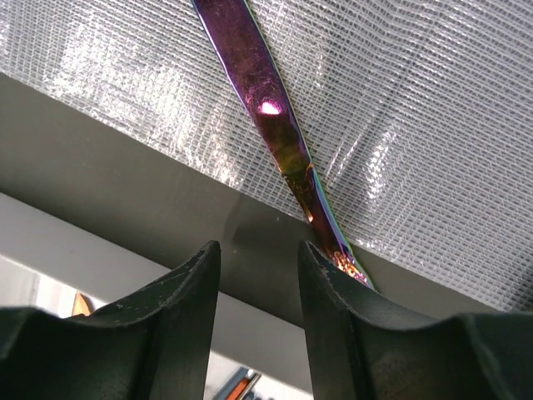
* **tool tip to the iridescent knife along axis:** 5.0 cm
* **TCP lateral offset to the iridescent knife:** Left 1.0 cm
